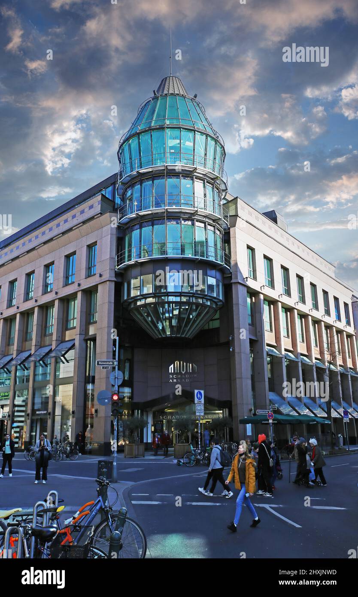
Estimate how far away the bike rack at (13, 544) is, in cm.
500.0
